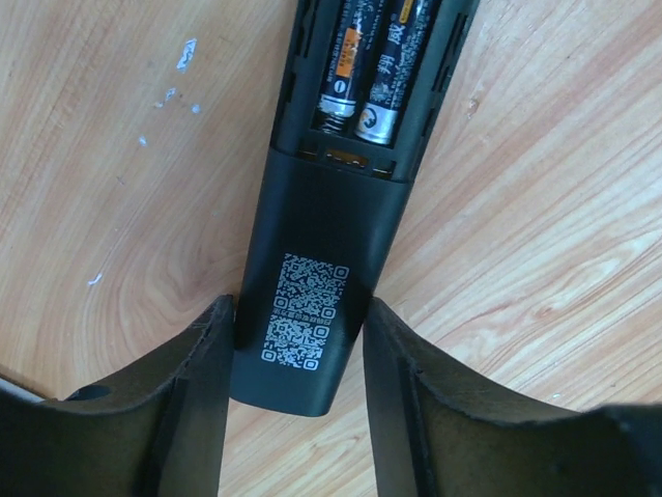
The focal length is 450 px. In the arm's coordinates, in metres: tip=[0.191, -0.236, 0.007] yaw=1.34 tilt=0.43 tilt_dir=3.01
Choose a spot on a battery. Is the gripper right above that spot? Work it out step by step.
Battery: at (374, 131)
Where the gripper would land: (300, 304)
Gap right in the picture ≈ 0.018 m
Gap up in the picture ≈ 0.060 m
Picture right, in the arm's axes = (cos(yaw), sin(yaw)) = (cos(1.34), sin(1.34)) = (0.229, 0.973)
Picture up, in the arm's axes = (-sin(yaw), cos(yaw)) = (-0.973, 0.229)
Move = gap right × picture right + gap up × picture up = 0.018 × (0.229, 0.973) + 0.060 × (-0.973, 0.229) = (-0.054, 0.031) m
Goal = tip + move = (0.191, -0.236) + (-0.054, 0.031) = (0.137, -0.205) m
Distance to move = √((-0.054)² + 0.031²) = 0.062 m
Lined up (within 0.02 m)? 0.062 ≥ 0.02, so no
